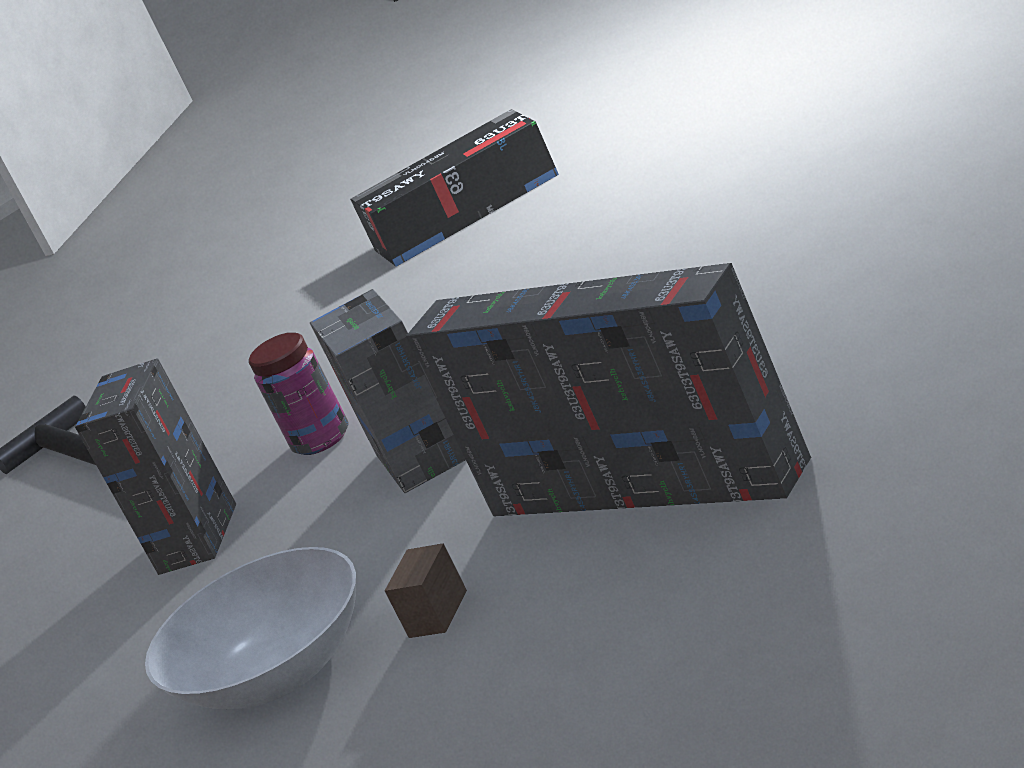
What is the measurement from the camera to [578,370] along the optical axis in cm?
195.0

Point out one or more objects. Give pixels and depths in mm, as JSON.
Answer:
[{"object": "box", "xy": [388, 390], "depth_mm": 2157}]

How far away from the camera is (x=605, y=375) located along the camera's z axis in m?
1.940

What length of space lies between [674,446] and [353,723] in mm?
334

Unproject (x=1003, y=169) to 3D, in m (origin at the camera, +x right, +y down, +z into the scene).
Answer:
(0.456, -0.199, 2.272)

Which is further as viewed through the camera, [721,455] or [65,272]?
[65,272]

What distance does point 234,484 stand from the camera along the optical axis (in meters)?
2.352

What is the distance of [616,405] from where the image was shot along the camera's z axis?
6.408 ft

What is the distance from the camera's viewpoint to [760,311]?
2223 millimetres

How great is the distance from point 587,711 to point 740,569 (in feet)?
0.571

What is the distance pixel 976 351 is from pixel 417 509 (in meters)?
0.507

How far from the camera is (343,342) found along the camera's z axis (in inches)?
84.61

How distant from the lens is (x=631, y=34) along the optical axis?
2990 millimetres

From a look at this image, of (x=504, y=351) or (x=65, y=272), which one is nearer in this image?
(x=504, y=351)

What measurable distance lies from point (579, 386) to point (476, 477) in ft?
0.532

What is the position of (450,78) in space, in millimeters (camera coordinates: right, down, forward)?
(-78, -389, 3119)

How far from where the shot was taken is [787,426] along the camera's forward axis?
193.9 cm

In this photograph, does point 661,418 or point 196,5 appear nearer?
point 661,418
